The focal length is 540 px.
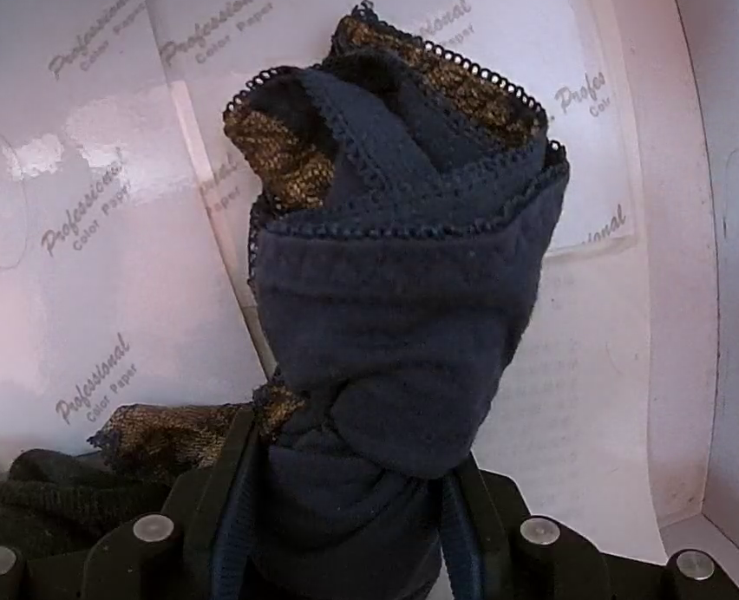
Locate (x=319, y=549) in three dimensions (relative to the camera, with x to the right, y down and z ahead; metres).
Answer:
(-0.010, 0.055, 0.108)

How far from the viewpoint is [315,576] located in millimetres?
110

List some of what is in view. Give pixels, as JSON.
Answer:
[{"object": "black cloth", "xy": [70, 515]}, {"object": "rolled navy lace-trimmed garment", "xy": [408, 290]}]

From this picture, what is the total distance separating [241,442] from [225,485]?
14mm

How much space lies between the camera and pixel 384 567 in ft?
0.36

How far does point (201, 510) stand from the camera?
0.09 m

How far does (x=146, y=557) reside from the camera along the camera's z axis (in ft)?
0.24

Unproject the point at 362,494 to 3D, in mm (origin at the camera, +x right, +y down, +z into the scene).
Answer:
(-1, 39, 101)

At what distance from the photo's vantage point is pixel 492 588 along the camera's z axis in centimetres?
7.5

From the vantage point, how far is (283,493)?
0.348 feet

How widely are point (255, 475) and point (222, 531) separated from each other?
0.84 inches

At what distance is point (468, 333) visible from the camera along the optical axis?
0.10 metres

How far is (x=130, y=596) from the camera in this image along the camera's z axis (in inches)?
2.49

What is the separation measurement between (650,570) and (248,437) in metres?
0.09
